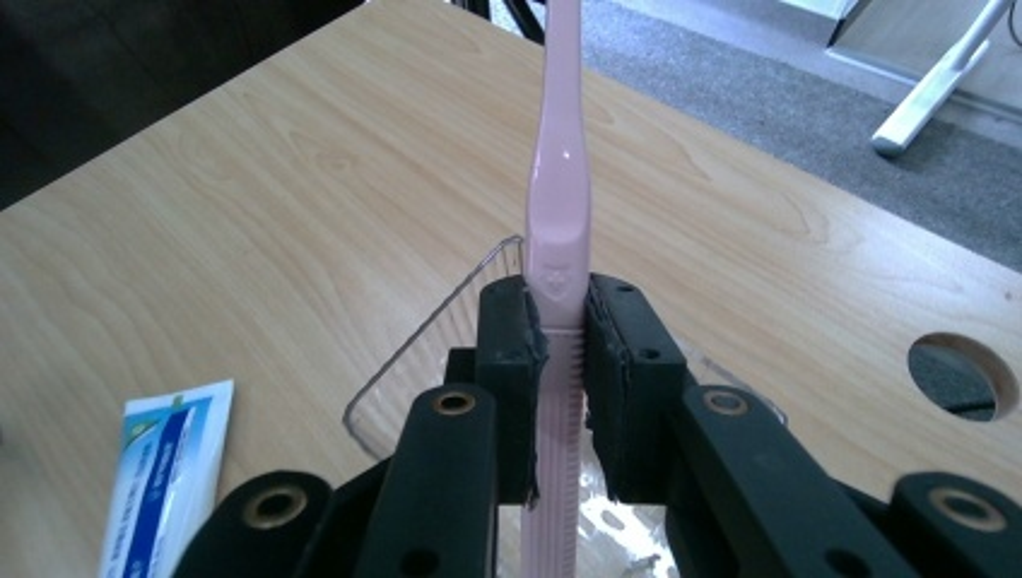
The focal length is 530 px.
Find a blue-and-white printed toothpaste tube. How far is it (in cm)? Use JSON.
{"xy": [174, 425], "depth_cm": 27.0}
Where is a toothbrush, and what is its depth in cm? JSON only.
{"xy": [558, 186], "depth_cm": 9.2}
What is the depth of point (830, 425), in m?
0.261
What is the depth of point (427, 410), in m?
0.069
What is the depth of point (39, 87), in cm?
57.3
